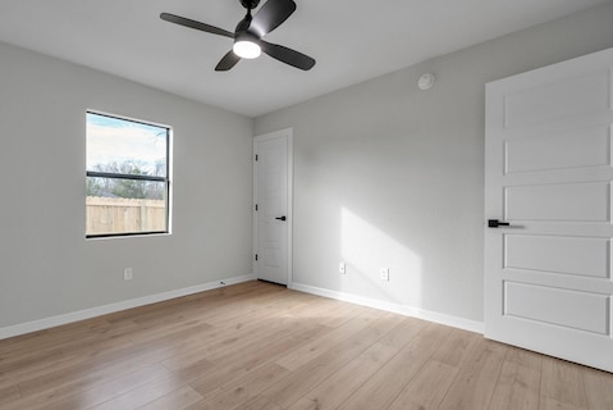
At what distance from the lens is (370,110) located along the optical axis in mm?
3470

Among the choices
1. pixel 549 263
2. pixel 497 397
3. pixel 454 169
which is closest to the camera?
pixel 497 397

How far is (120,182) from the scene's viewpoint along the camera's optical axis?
3.26 m

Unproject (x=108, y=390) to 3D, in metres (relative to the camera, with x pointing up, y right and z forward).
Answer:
(-1.11, -1.20, 1.75)

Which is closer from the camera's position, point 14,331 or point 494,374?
point 494,374

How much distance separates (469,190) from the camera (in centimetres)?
281

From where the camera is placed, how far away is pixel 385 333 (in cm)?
269

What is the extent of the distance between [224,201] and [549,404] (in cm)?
371

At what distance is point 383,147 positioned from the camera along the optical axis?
336 centimetres

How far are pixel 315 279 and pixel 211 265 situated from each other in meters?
1.40

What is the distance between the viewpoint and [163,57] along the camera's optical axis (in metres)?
2.81

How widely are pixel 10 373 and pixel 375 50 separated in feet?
12.2

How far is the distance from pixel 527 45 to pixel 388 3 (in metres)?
1.23

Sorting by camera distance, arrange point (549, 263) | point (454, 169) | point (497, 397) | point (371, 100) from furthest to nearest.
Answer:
point (371, 100) → point (454, 169) → point (549, 263) → point (497, 397)

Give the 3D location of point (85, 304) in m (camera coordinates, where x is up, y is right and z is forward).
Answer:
(-0.98, -2.20, 2.89)

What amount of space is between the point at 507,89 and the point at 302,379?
2.62 meters

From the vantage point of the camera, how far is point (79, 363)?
2.05 metres

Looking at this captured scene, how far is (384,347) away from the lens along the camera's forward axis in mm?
2425

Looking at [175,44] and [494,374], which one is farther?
[175,44]

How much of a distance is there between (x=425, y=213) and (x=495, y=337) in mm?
1159

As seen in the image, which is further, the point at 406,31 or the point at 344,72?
the point at 344,72

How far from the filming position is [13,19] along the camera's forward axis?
2.19 meters

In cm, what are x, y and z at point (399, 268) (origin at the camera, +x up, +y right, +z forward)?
(-65, 93, 318)
